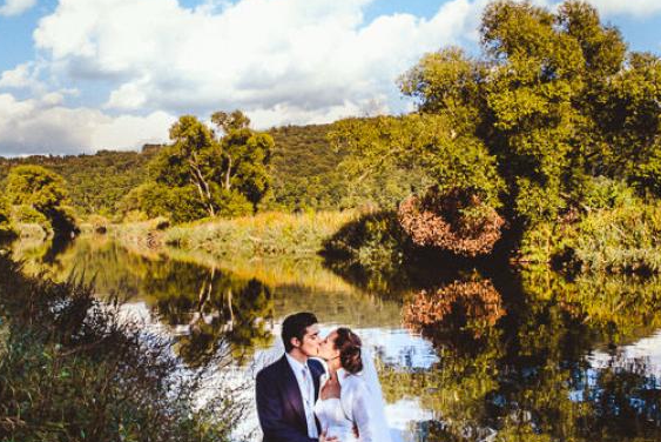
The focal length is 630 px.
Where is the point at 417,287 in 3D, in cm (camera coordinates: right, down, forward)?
(258, 198, 1872)

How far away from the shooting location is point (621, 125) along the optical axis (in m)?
21.8

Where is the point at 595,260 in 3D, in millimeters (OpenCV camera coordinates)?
(8274, 1237, 19726)

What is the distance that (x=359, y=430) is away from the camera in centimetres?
409

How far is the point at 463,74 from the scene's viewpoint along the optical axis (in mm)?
22481

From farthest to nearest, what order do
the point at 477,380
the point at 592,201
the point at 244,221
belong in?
the point at 244,221
the point at 592,201
the point at 477,380

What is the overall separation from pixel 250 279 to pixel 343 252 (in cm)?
923

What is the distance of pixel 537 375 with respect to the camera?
28.7ft

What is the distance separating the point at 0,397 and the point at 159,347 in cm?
383

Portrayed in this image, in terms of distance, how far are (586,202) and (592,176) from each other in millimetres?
1359

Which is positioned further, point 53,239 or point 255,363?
point 53,239

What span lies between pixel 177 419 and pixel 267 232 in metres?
31.5

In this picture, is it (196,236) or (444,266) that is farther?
(196,236)

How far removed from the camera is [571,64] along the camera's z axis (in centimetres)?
2066

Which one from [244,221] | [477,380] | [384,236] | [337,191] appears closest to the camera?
[477,380]

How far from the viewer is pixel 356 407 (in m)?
4.11

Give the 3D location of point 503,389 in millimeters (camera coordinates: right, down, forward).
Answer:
(2232, 2183, 8114)

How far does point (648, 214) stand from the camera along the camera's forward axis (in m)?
19.4

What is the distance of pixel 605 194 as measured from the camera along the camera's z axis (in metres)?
21.5

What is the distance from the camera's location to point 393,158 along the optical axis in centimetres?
2382

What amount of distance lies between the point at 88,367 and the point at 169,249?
36495mm

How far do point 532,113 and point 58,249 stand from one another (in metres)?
33.8
